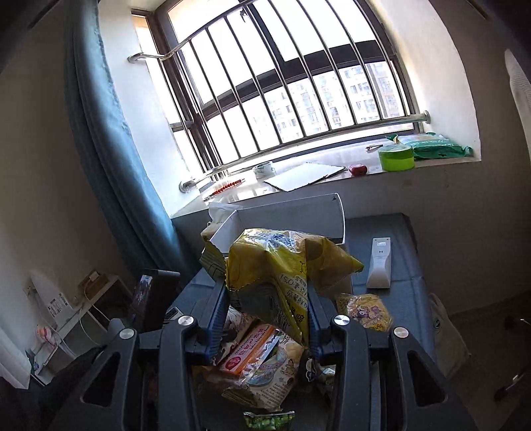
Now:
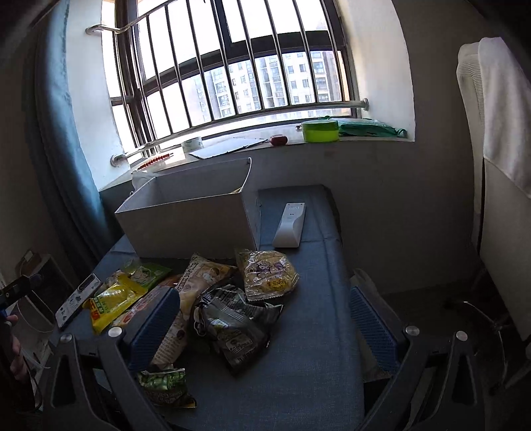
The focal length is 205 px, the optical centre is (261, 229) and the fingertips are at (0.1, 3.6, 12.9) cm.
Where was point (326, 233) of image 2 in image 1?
[412, 271]
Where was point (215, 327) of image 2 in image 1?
[326, 375]
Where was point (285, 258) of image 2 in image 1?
[380, 301]
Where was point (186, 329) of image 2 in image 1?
[295, 376]
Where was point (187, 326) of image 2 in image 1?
[296, 373]
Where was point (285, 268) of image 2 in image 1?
[381, 312]
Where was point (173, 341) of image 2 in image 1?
[283, 388]
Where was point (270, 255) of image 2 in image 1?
[367, 299]
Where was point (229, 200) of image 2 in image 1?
[334, 251]
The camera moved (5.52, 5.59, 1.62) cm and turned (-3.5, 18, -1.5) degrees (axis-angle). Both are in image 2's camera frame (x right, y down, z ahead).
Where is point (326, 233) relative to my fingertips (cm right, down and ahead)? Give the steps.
In image 1: (412, 271)
Lens distortion: too large to triangulate
Depth by eye ≈ 35.8 cm
Right of the camera ≈ 11.7 cm
Down from the camera ≈ 0.8 cm
From the fingertips = (right, down, depth) − fingertips = (11.7, 0.8, 35.8) − (0.1, 3.6, 12.9) = (11.6, -2.8, 22.9) cm
Between the fingers? no
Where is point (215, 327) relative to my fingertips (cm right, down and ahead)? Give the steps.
In image 1: (326, 375)
Lens distortion: too large to triangulate
Depth by eye ≈ 18.5 cm
Right of the camera ≈ -4.6 cm
Down from the camera ≈ 9.8 cm
From the fingertips = (right, down, depth) − fingertips = (-4.6, 9.8, 18.5) − (0.1, 3.6, 12.9) = (-4.7, 6.2, 5.6) cm
Between the fingers? no
